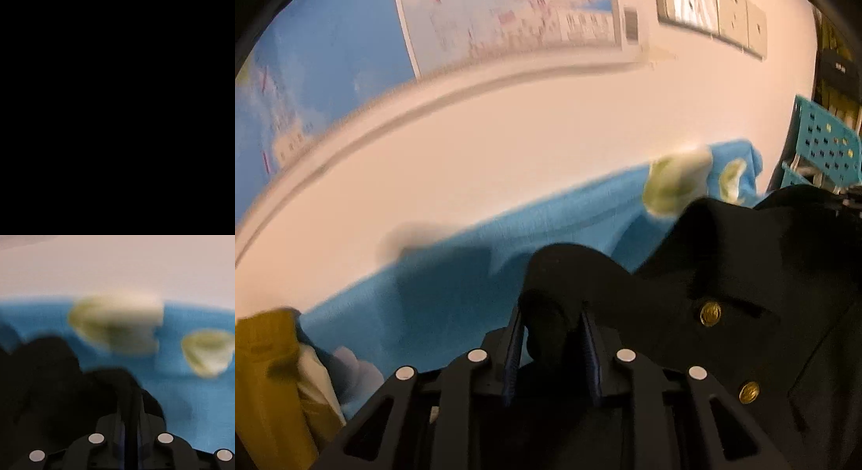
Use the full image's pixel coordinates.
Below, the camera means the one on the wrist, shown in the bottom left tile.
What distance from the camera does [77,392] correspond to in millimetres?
139

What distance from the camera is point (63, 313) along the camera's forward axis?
0.26 metres

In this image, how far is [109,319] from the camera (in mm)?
246

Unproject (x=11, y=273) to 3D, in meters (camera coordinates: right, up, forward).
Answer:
(-0.157, 0.116, 0.234)

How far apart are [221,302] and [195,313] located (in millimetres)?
39

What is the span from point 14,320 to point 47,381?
0.19 m

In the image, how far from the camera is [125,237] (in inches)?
7.02

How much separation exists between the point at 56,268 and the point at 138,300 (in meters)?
0.11

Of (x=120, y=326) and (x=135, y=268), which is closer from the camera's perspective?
(x=135, y=268)

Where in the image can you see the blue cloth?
(206, 401)

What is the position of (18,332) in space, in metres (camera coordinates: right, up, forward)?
(-0.163, 0.032, 0.285)

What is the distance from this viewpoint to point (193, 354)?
9.64 inches

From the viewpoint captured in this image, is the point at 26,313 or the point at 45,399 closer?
the point at 45,399

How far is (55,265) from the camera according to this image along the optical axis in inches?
8.58

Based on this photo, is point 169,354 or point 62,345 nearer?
point 62,345

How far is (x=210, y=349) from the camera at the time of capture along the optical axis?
236 mm

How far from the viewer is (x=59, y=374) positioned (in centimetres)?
14.7

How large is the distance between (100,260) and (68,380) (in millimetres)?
143
